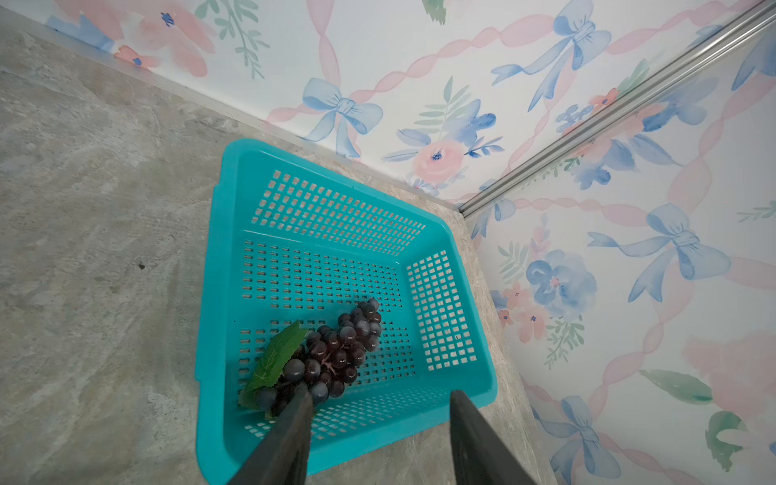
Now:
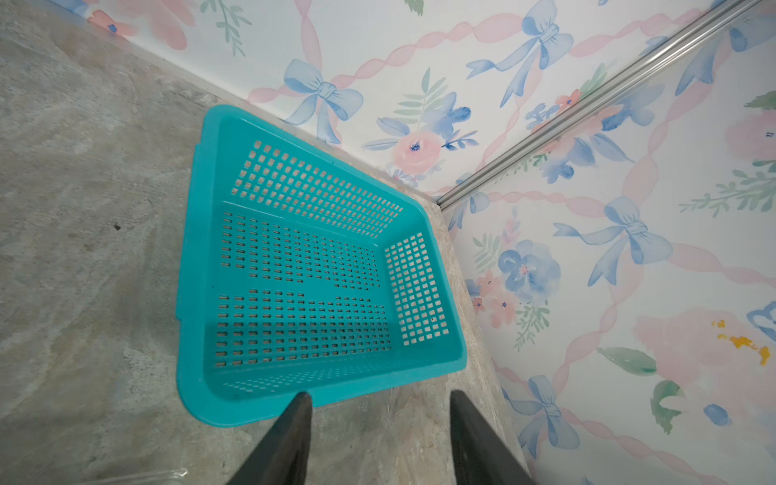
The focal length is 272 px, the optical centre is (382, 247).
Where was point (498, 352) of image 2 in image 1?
[527, 368]
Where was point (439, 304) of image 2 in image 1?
[465, 328]
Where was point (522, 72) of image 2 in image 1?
[553, 74]
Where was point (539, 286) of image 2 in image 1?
[572, 300]
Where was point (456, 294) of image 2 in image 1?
[481, 309]
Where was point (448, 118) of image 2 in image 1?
[471, 126]
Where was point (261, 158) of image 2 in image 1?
[280, 187]
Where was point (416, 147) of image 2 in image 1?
[438, 156]
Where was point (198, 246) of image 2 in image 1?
[217, 297]
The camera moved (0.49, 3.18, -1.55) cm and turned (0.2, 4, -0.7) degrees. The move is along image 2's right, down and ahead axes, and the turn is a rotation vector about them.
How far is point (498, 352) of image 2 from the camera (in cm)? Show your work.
Same point in image 1: (527, 368)
Lens distortion: small
Corrected for the turn = (527, 368) rotated by (-0.2, -4, 0.7) degrees = (502, 367)
Disparity in y = 367 − 352 = 15 px
Pixels from centre = 367 − 247 = 120 px
Depth = (focal length × move down − pixels from centre × move ahead) / disparity = (272 × 3.18 − 120 × (-1.55)) / 15 = (864.96 − (-186)) / 15 = 1050.96 / 15 = 70.1 cm
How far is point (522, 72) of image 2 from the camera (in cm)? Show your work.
Same point in image 1: (553, 74)
Lens distortion: small, but non-square pixels can throw off triangulation
Depth ≈ 53.5 cm
